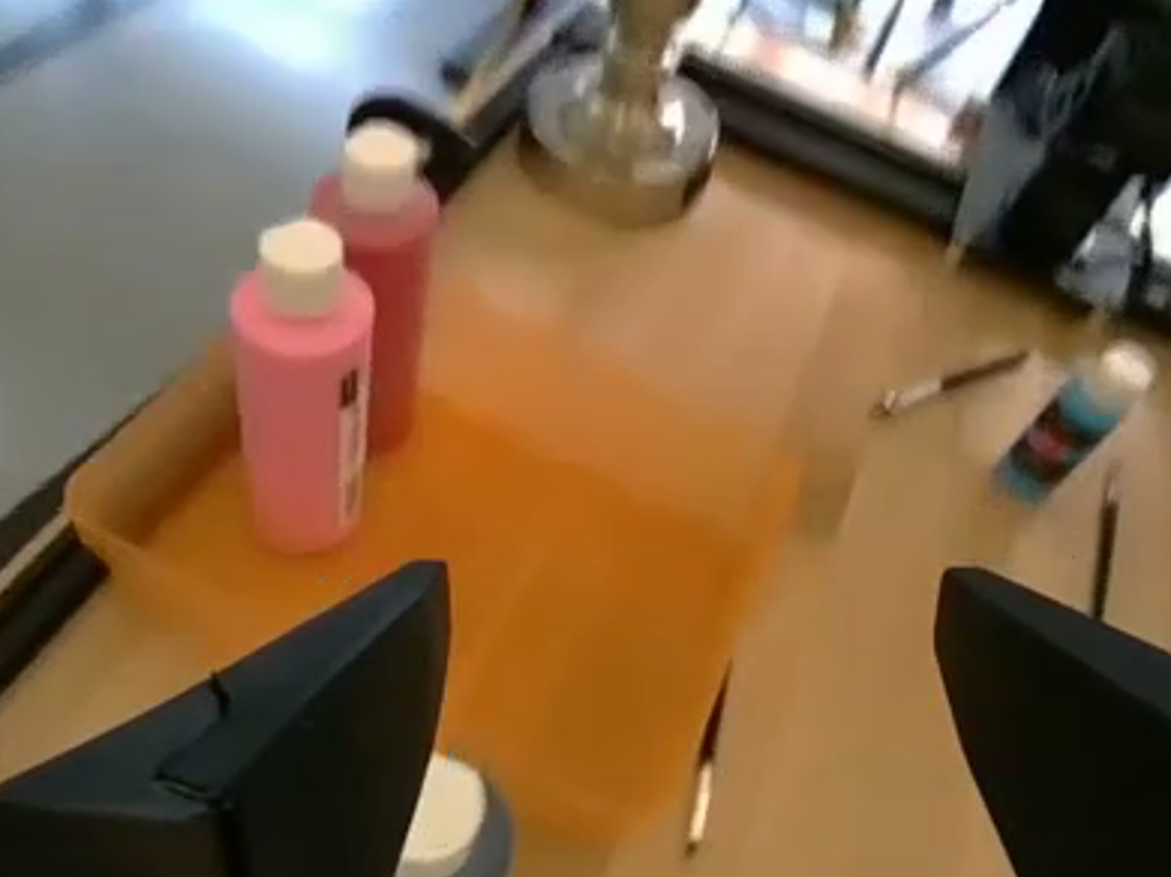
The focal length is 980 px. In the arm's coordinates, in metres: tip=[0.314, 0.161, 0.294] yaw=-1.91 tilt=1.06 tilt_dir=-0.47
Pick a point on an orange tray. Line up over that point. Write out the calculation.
Orange tray: at (535, 530)
Going straight down, the gripper lands: below the picture
Gap right in the picture ≈ 0.022 m
Gap up in the picture ≈ 0.211 m
Picture right, in the arm's axes = (cos(yaw), sin(yaw)) = (cos(-1.91), sin(-1.91)) = (-0.333, -0.943)
Picture up, in the arm's axes = (-sin(yaw), cos(yaw)) = (0.943, -0.333)
Move = gap right · picture right + gap up · picture up = 0.022 · (-0.333, -0.943) + 0.211 · (0.943, -0.333) = (0.192, -0.091) m
Target = tip + move = (0.314, 0.161) + (0.192, -0.091) = (0.506, 0.070) m
Length of the move = √(0.192² + (-0.091)²) = 0.212 m
Lined up already (within 0.02 m)? 0.212 ≥ 0.02, so no
